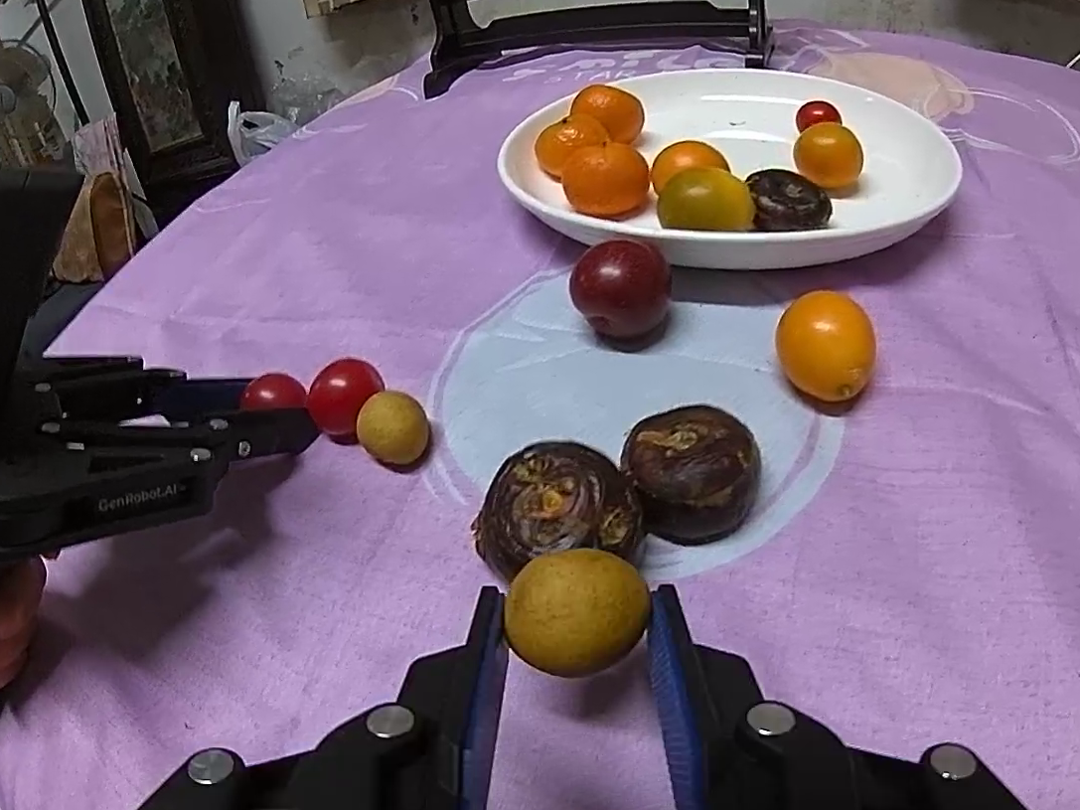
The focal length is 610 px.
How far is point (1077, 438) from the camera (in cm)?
16.4
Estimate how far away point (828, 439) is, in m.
0.189
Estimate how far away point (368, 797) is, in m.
0.062
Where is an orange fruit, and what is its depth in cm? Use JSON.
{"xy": [825, 332], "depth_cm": 18.6}
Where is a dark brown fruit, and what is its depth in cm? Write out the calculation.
Position in the image: (692, 462)
Edges: (672, 410), (722, 536)
Apparent size = √((722 - 672)² + (536 - 410)²) = 136 px
Actual size ≈ 4.0 cm
Depth = focal length · actual size / apparent size = 610 · 4.0 / 136 = 17.9 cm
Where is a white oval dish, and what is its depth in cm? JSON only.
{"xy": [741, 112], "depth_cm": 36.7}
